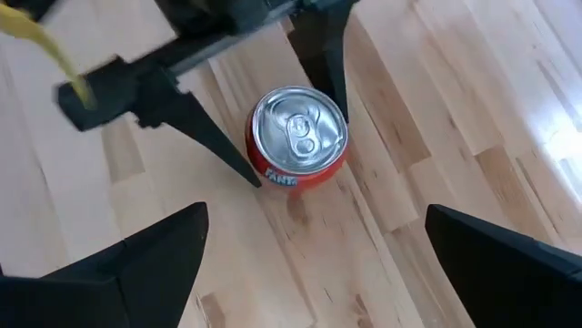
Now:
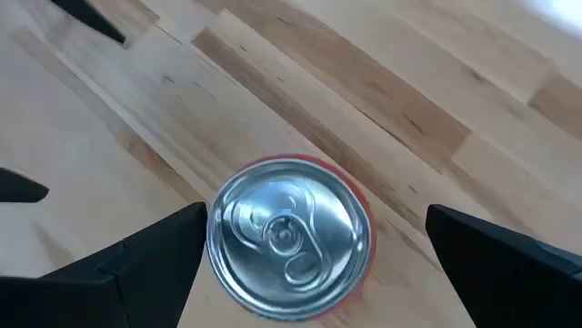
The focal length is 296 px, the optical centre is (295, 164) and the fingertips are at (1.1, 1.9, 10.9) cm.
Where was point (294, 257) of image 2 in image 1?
[301, 139]
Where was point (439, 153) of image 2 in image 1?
[404, 160]
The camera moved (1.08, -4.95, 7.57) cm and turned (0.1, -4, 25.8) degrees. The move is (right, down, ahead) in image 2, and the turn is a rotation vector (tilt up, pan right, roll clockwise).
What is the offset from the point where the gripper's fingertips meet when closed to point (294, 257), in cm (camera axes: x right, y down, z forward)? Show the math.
In image 1: (301, 139)
Lens distortion: small
Without the rotation = (301, 139) rotated by (-0.1, 4, -25.8) degrees = (310, 135)
Shift in y = 135 - 257 = -122 px
Pixels from centre = 135 - 164 = -29 px
Depth = (focal length * move down - pixels from centre * move ahead) / shift = (296 * (-4.95) - (-29) * 7.57) / (-122) = (-1465.2 - (-219.53)) / (-122) = -1245.67 / (-122) = 10.2 cm
Right of the camera = (x - centre x) * depth / focal length = (294 - 295) * 10.2 / 296 = 0.0 cm
Down from the camera = (y - centre y) * depth / focal length = (257 - 164) * 10.2 / 296 = 3.2 cm
Offset = (right, down, depth) - fingertips = (0.0, 3.2, 10.2) - (1.1, 1.9, 10.9) = (-1.1, 1.3, -0.7) cm
Would the fingertips close on that exact spot? maybe
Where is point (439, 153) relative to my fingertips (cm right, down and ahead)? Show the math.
In image 1: (404, 160)
Lens distortion: small
Without the rotation = (404, 160) rotated by (-0.1, 4, -25.8) degrees = (414, 107)
Shift in y = 107 - 153 = -46 px
Pixels from centre = 107 - 164 = -57 px
Depth = (focal length * move down - pixels from centre * move ahead) / shift = (296 * (-4.95) - (-57) * 7.57) / (-46) = (-1465.2 - (-431.49)) / (-46) = -1033.71 / (-46) = 22.5 cm
Right of the camera = (x - centre x) * depth / focal length = (439 - 295) * 22.5 / 296 = 10.9 cm
Down from the camera = (y - centre y) * depth / focal length = (153 - 164) * 22.5 / 296 = -0.8 cm
Offset = (right, down, depth) - fingertips = (10.9, -0.8, 22.5) - (1.1, 1.9, 10.9) = (9.8, -2.7, 11.6) cm
Would the fingertips close on that exact spot? no
